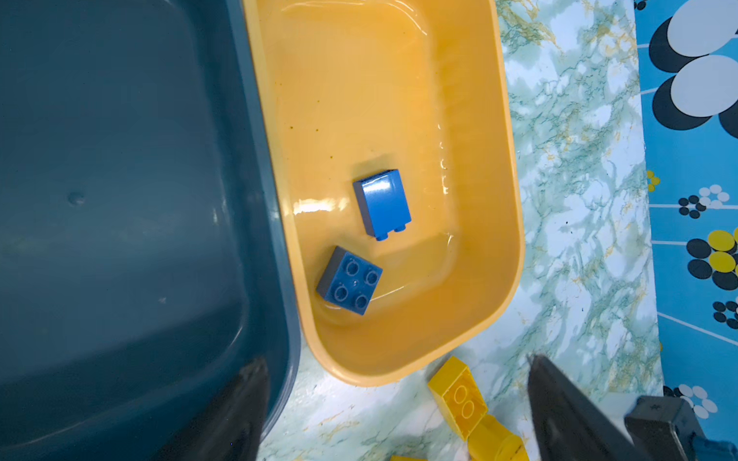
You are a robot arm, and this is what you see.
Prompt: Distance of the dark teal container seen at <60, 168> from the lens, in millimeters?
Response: About 170 mm.

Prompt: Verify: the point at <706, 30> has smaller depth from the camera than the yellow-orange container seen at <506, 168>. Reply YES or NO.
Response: NO

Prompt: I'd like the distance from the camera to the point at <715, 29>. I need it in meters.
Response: I'd estimate 0.367 m.

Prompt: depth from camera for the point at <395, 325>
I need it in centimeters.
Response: Around 23.3 cm.

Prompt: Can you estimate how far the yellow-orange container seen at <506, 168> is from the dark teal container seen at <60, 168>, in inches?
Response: Roughly 10.0 in in a straight line.

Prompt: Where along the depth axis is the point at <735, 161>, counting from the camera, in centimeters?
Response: Approximately 38.7 cm.

